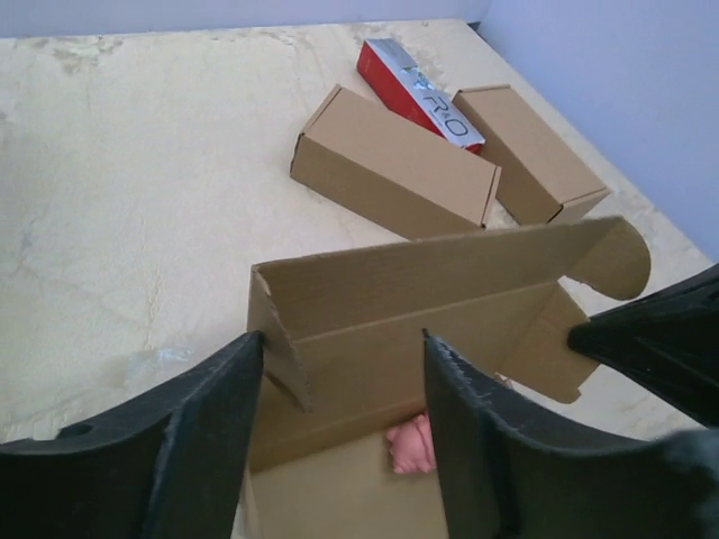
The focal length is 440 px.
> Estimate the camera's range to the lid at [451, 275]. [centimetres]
About 18 cm.
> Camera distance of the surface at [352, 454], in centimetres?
About 29 cm.
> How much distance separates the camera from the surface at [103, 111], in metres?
About 0.39 m.
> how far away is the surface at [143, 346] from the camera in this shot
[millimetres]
About 291 mm.
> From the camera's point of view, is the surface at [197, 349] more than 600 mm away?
No.
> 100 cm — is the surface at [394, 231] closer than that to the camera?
Yes.
